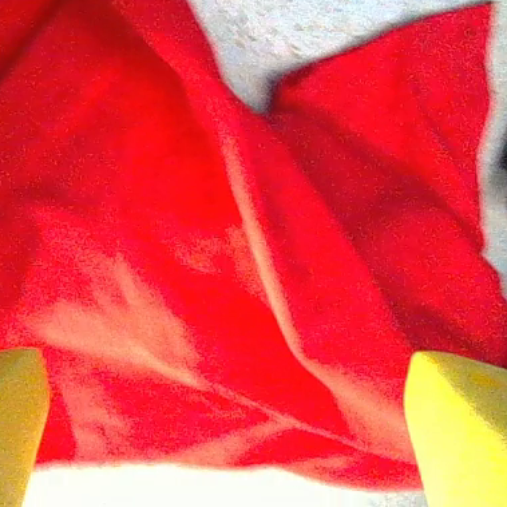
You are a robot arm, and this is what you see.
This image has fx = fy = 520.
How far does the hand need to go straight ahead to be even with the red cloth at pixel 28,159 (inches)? 3.1 inches.
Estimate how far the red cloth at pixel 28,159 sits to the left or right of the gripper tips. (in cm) 6.1 centimeters left.
